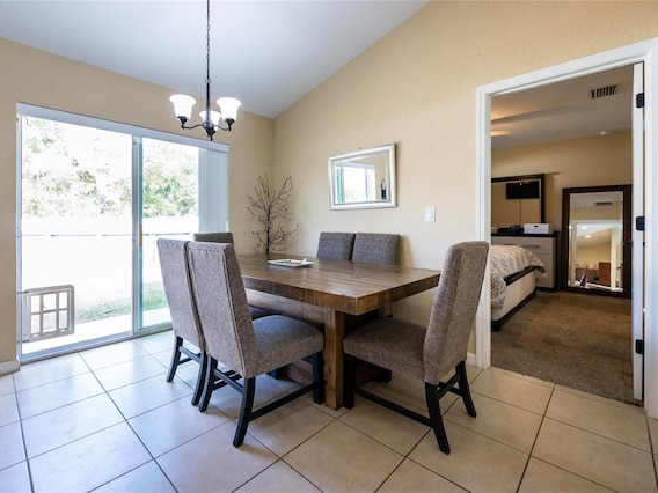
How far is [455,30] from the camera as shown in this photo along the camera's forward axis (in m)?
2.51

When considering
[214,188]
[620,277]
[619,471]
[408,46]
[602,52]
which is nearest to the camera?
[619,471]

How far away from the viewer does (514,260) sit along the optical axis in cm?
376

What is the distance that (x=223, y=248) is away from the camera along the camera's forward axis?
144 cm

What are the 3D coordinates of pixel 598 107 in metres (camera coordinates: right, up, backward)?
(3.17, 1.65, -3.81)

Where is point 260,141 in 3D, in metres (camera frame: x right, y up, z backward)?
(-0.87, 1.33, -4.08)

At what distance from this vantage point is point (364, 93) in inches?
125

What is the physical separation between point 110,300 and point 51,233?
2.51 feet

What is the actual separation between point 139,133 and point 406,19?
2.63 metres

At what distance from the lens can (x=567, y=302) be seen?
4403 mm

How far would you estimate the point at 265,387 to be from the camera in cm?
216

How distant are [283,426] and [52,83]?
3.08 m

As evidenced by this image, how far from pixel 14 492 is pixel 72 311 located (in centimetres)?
185

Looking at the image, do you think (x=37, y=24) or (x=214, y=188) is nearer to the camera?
(x=37, y=24)

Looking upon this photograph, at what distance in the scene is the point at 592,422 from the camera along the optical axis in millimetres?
1759

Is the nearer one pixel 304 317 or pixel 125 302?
pixel 304 317

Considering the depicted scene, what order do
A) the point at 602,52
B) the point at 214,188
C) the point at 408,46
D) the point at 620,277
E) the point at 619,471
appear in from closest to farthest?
1. the point at 619,471
2. the point at 602,52
3. the point at 408,46
4. the point at 214,188
5. the point at 620,277

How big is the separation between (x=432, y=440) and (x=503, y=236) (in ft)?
15.7

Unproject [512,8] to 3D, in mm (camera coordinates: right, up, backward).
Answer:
(1273, 1651, -2239)

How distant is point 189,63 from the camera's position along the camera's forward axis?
9.43 ft

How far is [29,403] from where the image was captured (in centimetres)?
197

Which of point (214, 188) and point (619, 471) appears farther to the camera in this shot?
point (214, 188)

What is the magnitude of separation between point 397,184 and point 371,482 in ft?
7.40
